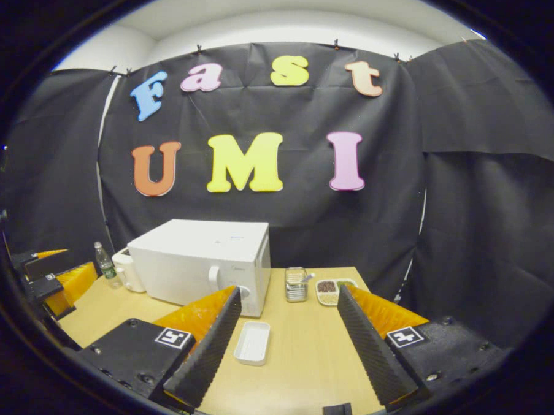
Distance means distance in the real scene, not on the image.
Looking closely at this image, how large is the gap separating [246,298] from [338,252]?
58.0 cm

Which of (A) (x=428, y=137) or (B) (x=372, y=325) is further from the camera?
(A) (x=428, y=137)

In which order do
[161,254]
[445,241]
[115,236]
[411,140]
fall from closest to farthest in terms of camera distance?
1. [161,254]
2. [445,241]
3. [411,140]
4. [115,236]

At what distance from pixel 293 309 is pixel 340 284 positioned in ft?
0.746

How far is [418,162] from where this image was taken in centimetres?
76.9

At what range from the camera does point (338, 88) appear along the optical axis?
0.772 m

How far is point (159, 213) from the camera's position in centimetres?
92.1

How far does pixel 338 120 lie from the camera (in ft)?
2.661

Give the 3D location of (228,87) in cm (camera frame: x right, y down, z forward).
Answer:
(-25.2, -69.9, 80.2)

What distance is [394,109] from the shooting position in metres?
0.745

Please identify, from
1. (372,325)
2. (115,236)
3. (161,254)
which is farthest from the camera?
(115,236)

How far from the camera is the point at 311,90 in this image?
2.610 feet

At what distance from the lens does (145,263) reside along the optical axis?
48.9 centimetres

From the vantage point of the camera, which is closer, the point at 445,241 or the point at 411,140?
the point at 445,241

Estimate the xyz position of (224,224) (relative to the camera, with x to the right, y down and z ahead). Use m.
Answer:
(-0.203, 0.072, 0.736)

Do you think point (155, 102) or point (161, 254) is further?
point (155, 102)

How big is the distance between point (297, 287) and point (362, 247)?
451 millimetres

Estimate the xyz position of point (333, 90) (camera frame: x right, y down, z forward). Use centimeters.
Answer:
(27.3, -66.2, 77.8)

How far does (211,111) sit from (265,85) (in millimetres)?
304

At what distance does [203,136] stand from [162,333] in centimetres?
98.4

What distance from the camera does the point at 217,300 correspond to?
11.8 cm

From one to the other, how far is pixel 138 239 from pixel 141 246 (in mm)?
60

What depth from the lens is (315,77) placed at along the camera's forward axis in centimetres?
77.5
